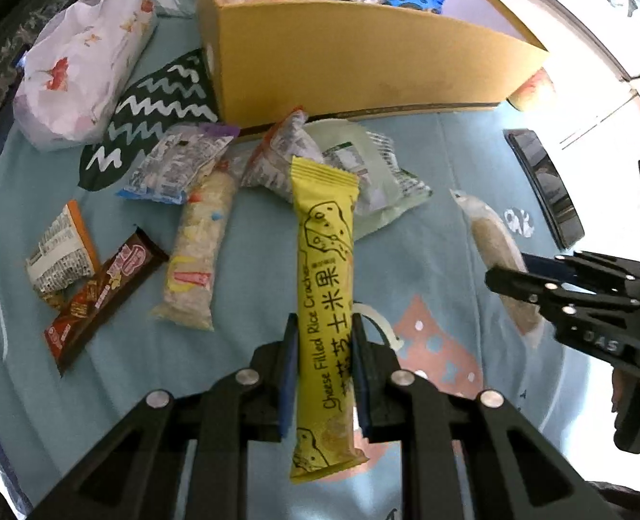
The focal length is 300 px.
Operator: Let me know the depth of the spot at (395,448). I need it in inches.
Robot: About 7.2 in from the camera.
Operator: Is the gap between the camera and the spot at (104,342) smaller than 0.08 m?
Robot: No
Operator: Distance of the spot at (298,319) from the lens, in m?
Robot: About 0.111 m.
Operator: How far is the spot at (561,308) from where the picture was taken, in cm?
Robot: About 11.4 cm from the camera.
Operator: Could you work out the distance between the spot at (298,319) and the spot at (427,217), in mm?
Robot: Somewhere around 164 mm.
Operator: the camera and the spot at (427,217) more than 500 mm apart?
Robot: No
